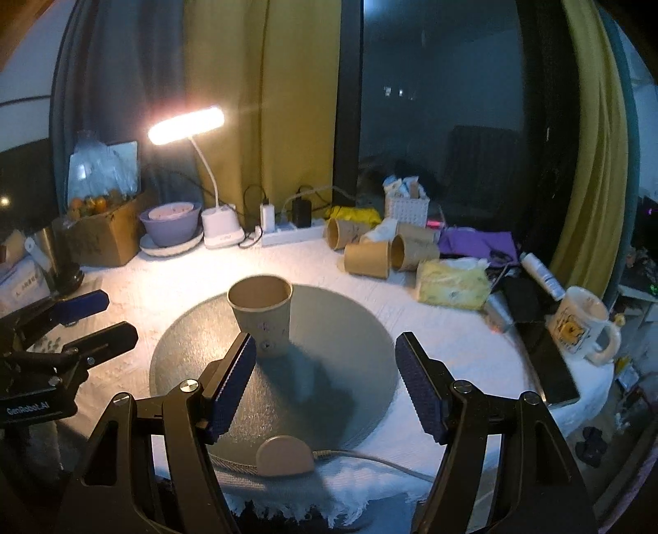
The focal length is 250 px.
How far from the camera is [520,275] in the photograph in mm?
407

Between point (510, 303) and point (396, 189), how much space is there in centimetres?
35.9

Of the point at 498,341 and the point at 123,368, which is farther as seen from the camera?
the point at 498,341

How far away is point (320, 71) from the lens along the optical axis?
17.25 inches

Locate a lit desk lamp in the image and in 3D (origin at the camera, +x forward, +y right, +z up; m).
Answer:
[187,125], at (0.367, -0.257, 0.267)

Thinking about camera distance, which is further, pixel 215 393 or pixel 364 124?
pixel 364 124

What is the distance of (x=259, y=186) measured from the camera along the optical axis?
594mm

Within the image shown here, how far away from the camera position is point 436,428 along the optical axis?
6.4cm

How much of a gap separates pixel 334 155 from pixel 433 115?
37.7cm

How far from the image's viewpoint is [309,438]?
199mm

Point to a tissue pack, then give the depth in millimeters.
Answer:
(452, 279), 361 millimeters

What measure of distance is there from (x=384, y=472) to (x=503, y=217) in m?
1.112

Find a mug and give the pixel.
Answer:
[580, 325]

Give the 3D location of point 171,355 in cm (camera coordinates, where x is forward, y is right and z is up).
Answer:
(27.3, -20.1, -11.3)

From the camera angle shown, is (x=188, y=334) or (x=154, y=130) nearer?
(x=188, y=334)

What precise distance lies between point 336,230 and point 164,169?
1.659 ft

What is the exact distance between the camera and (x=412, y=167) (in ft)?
2.303

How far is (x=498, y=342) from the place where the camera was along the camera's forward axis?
11.63 inches

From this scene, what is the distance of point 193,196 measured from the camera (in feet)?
1.919

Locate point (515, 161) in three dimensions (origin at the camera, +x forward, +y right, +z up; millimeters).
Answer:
(782, 807, 459)
